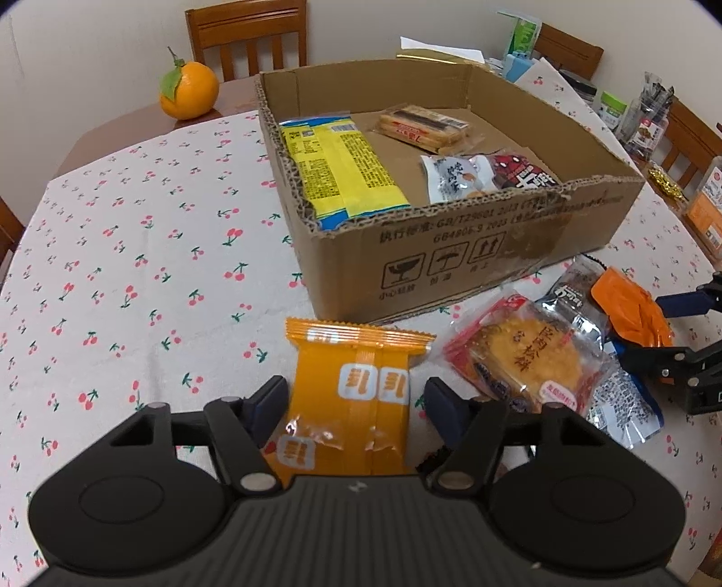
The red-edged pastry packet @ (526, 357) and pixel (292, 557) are 14.5 centimeters apart.
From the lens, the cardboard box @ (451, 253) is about 15.3 centimeters away.
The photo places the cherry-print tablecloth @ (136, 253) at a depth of 21.2 centimeters.
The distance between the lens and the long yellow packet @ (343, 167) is 21.5 centimeters.
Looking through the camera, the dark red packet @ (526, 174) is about 22.6 centimeters away.
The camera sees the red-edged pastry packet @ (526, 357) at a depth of 15.0 centimeters.
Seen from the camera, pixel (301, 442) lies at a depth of 12.3 centimeters.
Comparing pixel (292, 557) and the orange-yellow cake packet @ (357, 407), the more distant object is the orange-yellow cake packet @ (357, 407).
